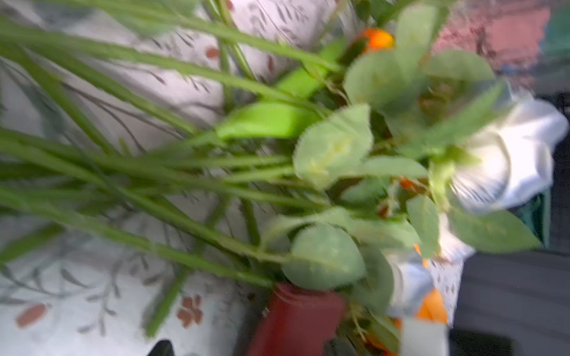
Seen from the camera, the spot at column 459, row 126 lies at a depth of 20.5 cm.
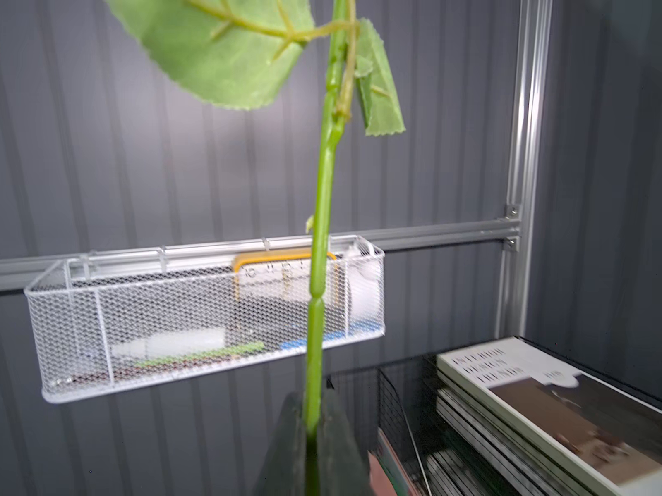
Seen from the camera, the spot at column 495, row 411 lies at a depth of 40.3 cm.
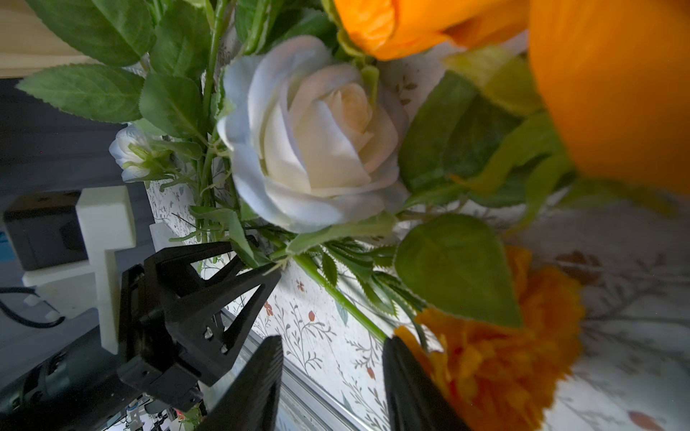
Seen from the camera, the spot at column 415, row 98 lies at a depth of 10.5 cm.
